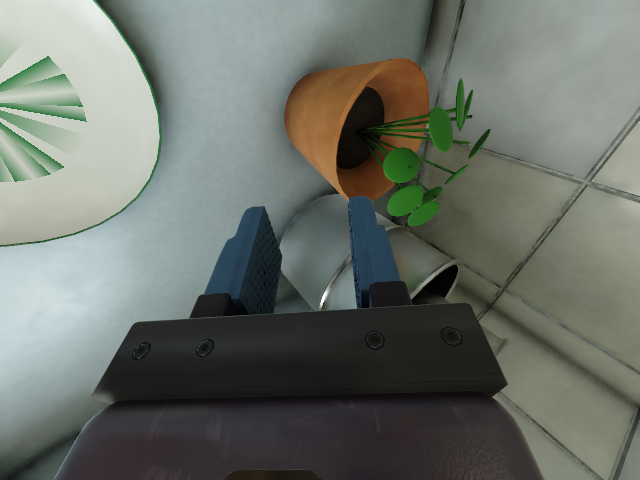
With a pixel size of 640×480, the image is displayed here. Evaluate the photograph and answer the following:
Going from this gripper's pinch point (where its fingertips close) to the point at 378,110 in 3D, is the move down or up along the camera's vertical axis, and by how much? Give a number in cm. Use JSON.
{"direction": "up", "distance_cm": 13.1}

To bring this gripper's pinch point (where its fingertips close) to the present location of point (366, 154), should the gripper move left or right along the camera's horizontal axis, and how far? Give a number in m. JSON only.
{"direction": "right", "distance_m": 0.058}

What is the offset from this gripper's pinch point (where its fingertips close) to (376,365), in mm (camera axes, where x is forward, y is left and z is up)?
(-75, -17, -34)

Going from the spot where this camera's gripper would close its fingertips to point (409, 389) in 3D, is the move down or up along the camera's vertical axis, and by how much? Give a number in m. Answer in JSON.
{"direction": "down", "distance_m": 0.037}

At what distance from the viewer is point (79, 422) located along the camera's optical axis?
1.087ft

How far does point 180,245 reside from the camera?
0.28m

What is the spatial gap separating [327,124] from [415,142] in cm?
12.0

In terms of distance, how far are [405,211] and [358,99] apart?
0.399 ft

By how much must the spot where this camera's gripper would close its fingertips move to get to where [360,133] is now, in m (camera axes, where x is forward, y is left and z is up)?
(0.118, -0.045, 0.102)

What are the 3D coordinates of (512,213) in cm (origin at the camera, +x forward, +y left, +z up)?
(35.7, -27.8, 3.8)

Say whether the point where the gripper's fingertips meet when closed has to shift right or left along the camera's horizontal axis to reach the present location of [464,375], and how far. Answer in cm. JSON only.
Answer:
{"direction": "right", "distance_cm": 3.5}

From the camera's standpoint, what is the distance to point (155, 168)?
0.690ft

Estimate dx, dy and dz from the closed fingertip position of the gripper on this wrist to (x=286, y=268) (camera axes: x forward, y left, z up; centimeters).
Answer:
(24.3, 4.6, -4.8)

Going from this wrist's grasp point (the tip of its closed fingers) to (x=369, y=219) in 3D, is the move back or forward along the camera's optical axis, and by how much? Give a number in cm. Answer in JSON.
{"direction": "back", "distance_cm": 2.9}

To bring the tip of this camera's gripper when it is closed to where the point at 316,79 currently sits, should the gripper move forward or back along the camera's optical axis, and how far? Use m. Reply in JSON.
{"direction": "forward", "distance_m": 0.108}

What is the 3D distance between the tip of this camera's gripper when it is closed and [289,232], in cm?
23.4

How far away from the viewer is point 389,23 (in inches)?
11.68

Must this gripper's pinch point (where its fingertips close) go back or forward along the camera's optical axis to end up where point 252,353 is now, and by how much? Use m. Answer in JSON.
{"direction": "back", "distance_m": 0.070}

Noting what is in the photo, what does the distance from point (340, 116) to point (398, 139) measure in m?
0.12

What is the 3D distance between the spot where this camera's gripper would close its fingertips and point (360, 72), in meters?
0.15
